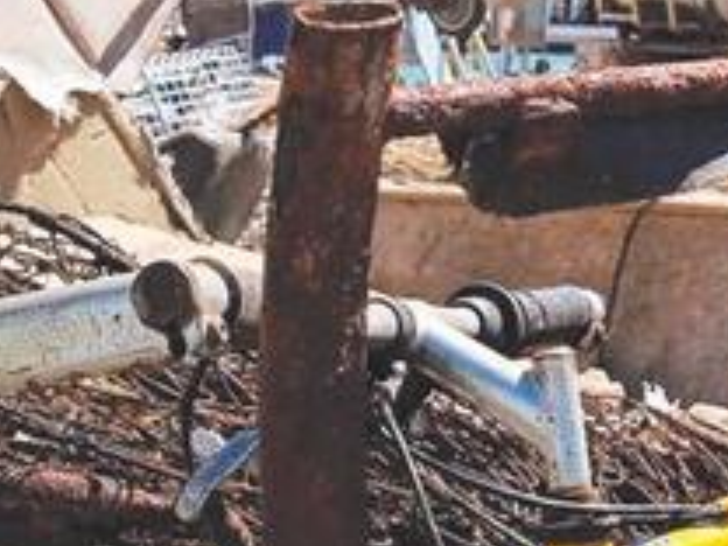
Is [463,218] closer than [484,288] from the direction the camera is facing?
No

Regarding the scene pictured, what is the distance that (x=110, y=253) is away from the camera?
2.77 meters

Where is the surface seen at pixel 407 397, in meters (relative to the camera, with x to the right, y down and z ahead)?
(0.03, 0.10, 1.66)

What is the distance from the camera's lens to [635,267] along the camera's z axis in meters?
3.87

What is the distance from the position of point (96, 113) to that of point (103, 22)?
0.68 ft

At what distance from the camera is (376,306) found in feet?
4.90

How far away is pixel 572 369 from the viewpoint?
1567 millimetres

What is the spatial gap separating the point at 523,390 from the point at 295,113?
408 millimetres

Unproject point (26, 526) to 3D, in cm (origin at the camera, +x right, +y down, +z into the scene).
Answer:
(-26, 19, 158)

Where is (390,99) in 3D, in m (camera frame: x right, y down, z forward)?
(0.02, -0.11, 1.27)

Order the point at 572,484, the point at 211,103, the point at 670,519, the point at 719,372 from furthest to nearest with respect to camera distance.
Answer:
1. the point at 211,103
2. the point at 719,372
3. the point at 670,519
4. the point at 572,484

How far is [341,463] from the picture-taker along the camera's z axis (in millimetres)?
1312

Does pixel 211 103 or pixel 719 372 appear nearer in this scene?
pixel 719 372

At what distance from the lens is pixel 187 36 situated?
5155 millimetres

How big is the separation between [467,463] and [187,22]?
114 inches

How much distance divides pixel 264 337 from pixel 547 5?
43.3 feet

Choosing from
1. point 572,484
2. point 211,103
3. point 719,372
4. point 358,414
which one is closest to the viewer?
point 358,414

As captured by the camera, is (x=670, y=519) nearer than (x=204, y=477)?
No

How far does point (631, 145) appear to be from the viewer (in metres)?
1.49

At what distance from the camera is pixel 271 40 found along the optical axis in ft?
26.7

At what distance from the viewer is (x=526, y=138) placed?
143cm

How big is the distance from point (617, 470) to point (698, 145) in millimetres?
1218

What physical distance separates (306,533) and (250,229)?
9.63 ft
